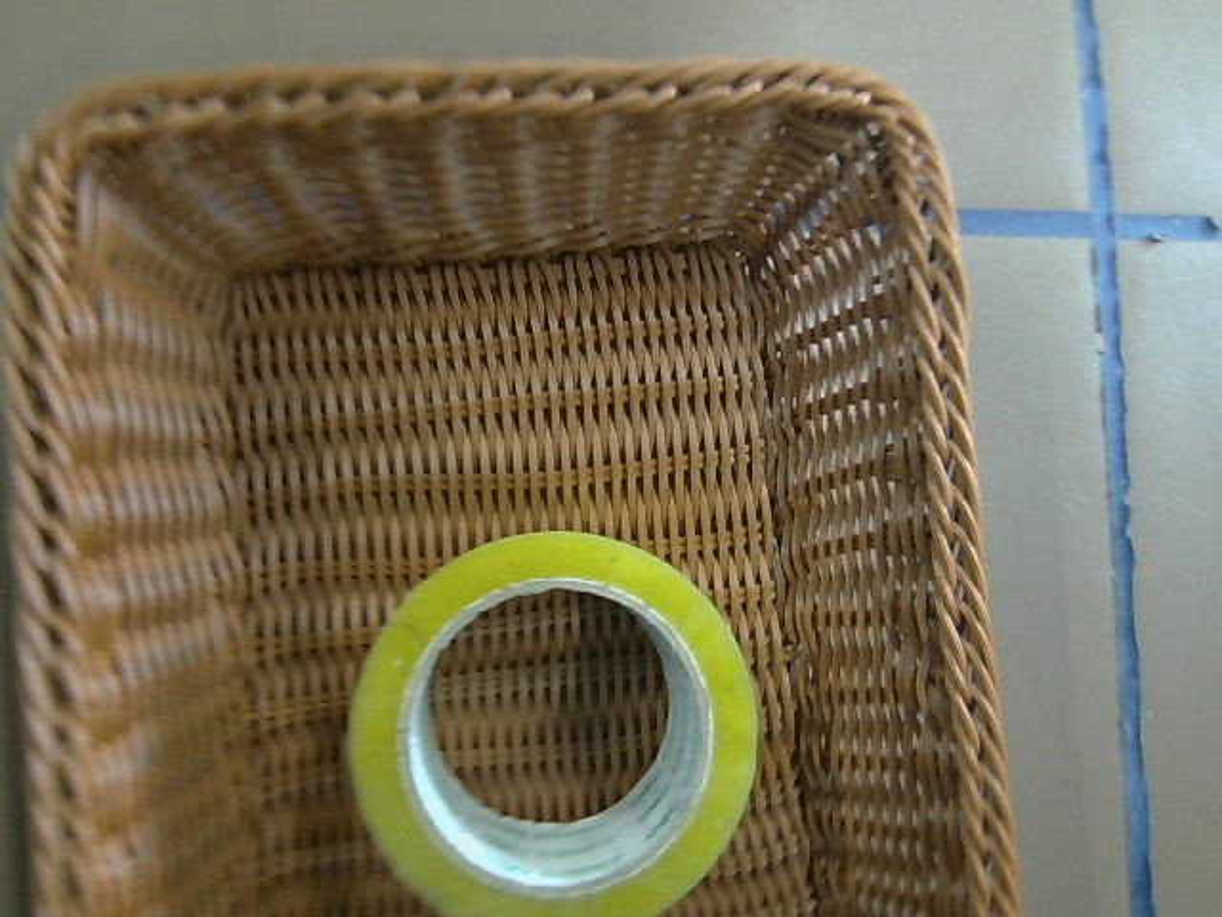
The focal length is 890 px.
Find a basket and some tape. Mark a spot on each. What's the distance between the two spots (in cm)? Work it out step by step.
Basket: at (350, 325), depth ~ 28.0 cm
Tape: at (472, 860), depth ~ 24.3 cm
Offset across the image ~ 15.8 cm
Depth offset = 28.0 - 24.3 = 3.7 cm
Total distance = sqrt(offset across the image**2 + depth offset**2) = sqrt(15.8**2 + 3.7**2) = 16.2 cm
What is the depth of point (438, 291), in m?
0.285
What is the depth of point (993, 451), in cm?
31.8
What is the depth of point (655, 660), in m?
0.287
